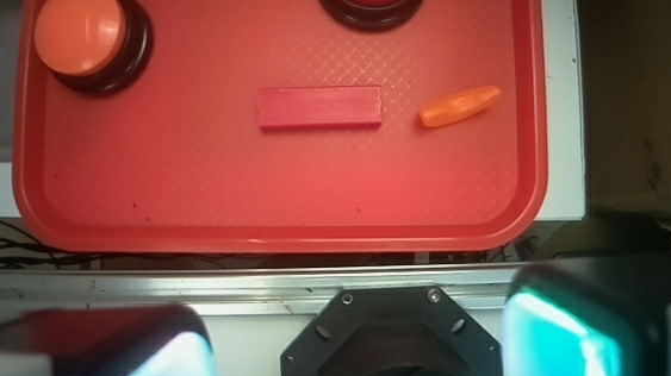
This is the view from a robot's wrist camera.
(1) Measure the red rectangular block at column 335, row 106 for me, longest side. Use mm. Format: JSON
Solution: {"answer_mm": 89}
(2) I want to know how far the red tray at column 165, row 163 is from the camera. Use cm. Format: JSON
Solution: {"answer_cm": 29.4}
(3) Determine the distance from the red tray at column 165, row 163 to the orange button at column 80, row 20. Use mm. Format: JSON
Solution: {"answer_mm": 117}
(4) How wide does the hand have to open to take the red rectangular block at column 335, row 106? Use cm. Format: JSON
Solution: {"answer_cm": 3.0}
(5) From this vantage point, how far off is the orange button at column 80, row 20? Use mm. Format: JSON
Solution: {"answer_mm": 263}
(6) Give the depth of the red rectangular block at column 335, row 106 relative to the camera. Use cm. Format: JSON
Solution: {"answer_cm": 28.7}
